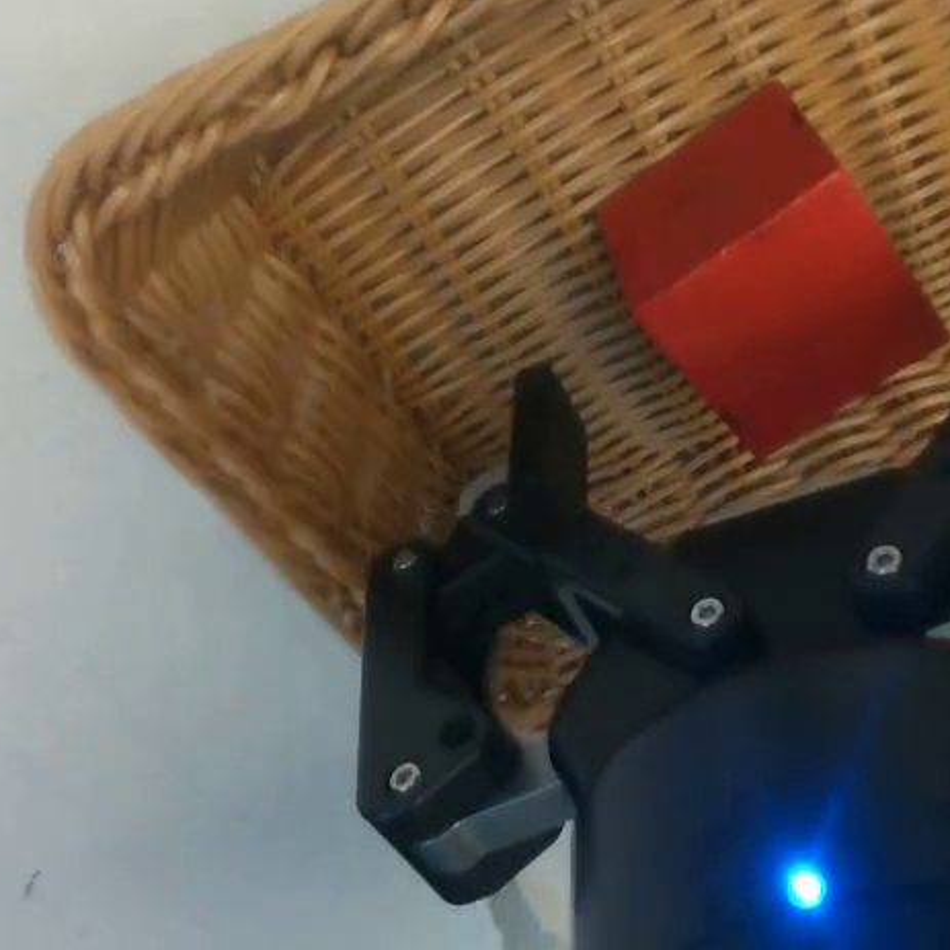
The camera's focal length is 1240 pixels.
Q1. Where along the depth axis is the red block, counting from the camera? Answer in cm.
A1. 24.7 cm

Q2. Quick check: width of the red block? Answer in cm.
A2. 4.8 cm

